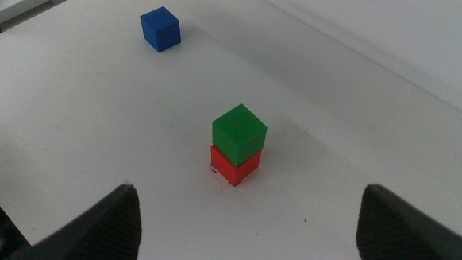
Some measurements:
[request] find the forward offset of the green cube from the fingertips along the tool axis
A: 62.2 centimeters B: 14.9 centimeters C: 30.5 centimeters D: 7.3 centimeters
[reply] C
